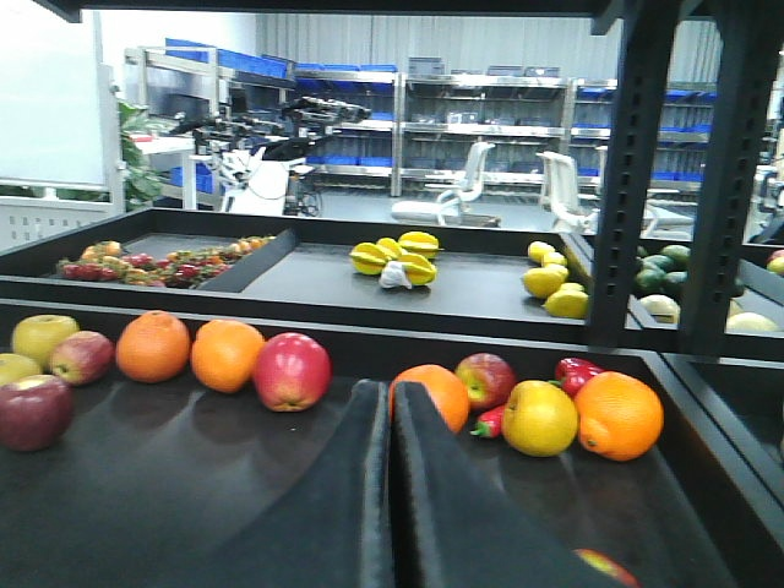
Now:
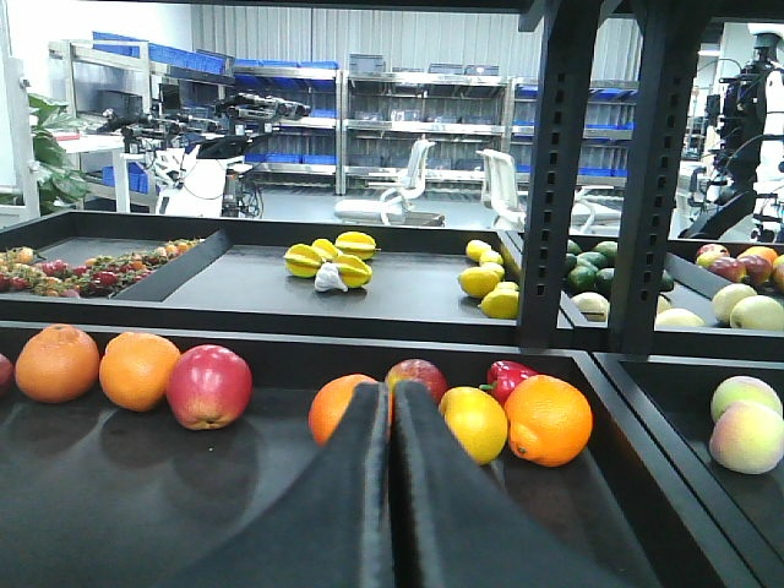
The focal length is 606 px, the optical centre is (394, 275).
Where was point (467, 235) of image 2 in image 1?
[529, 237]
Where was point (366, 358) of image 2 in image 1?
[437, 350]
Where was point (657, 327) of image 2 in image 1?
[727, 330]
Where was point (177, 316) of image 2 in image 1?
[255, 307]
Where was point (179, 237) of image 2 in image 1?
[251, 234]
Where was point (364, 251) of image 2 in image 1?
[427, 251]
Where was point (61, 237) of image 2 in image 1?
[143, 232]
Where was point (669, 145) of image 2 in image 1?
[747, 147]
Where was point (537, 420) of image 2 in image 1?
[607, 415]
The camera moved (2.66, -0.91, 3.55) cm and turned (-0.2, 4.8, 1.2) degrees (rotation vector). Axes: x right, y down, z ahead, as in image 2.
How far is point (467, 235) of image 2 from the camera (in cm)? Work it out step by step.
In image 1: (529, 237)
Lens distortion: small
Without the rotation = (529, 237) rotated by (0.2, -4.8, -1.2) degrees = (476, 233)
Shift in x = 476 - 467 = 9 px, too small to triangulate
Depth ≈ 158.4 cm
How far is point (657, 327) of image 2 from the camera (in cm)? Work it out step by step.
In image 1: (727, 330)
Lens distortion: small
Without the rotation = (727, 330) rotated by (0.2, -4.8, -1.2) degrees = (665, 319)
Shift in x = 665 - 657 = 8 px, too small to triangulate
Depth ≈ 91.6 cm
